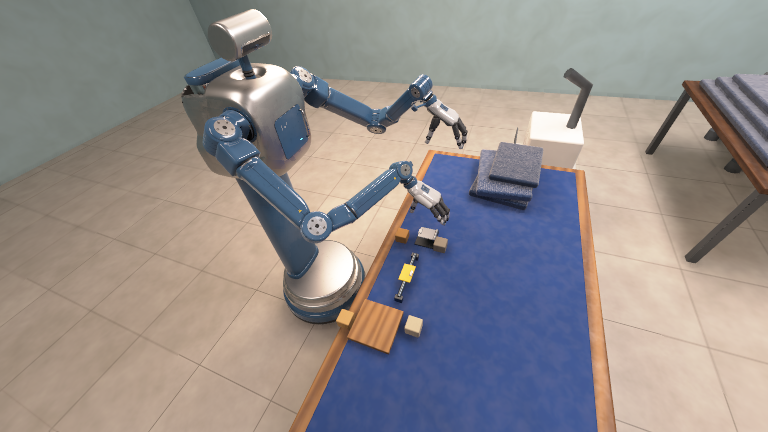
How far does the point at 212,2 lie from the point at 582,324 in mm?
7204

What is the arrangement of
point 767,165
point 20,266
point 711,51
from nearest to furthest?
1. point 767,165
2. point 20,266
3. point 711,51

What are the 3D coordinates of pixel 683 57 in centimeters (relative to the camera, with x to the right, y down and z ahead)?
(365.4, -193.4, 354.7)

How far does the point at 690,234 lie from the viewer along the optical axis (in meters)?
2.359

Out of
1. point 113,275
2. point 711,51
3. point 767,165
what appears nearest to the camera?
point 767,165

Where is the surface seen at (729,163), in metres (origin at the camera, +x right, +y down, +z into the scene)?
(3.339, -0.507, 2.810)

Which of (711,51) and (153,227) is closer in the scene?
(153,227)

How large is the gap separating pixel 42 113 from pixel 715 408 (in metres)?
7.408

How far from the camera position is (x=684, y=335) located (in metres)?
1.832

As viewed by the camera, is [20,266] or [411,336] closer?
[411,336]

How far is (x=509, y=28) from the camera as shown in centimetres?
398.2

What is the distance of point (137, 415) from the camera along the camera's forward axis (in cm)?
178.2

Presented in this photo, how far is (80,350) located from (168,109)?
4.484 meters

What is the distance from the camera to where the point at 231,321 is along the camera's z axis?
2.169 meters

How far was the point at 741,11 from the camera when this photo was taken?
313.7 centimetres

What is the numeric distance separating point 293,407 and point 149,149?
427.7 cm

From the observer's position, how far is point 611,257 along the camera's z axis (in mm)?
2273

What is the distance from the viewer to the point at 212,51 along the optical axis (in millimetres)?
6100

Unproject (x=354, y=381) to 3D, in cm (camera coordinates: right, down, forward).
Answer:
(-10.8, 60.8, 106.9)

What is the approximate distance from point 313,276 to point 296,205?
109.2 cm

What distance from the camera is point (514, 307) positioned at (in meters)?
1.214

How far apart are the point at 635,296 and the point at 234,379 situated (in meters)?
2.777

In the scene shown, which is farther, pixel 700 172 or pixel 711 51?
pixel 711 51
